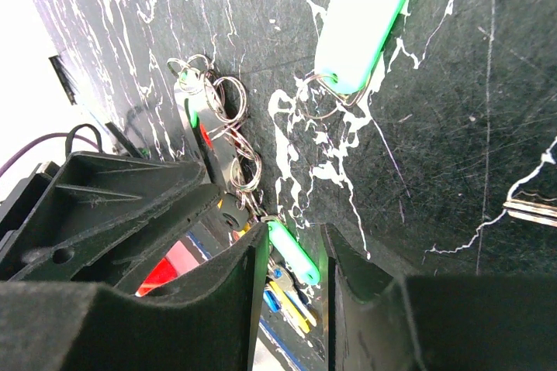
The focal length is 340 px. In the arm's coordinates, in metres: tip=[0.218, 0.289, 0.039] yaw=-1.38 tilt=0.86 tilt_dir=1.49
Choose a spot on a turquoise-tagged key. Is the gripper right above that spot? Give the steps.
Turquoise-tagged key: pixel (360, 19)
Where the gripper would land: (330, 204)
Error right in the image ≈ 0.013 m
Error up in the image ≈ 0.084 m
Image right, in the arm's axes = (cos(yaw), sin(yaw)) = (cos(-1.38), sin(-1.38)) = (0.190, -0.982)
Image up, in the arm's axes = (-sin(yaw), cos(yaw)) = (0.982, 0.190)
Move = error right × image right + error up × image up = 0.013 × (0.190, -0.982) + 0.084 × (0.982, 0.190) = (0.085, 0.003) m
Goal = tip + move = (0.218, 0.289) + (0.085, 0.003) = (0.303, 0.292) m
Distance to move = √(0.085² + 0.003²) = 0.085 m
Lined up (within 0.02 m)? 0.085 ≥ 0.02, so no
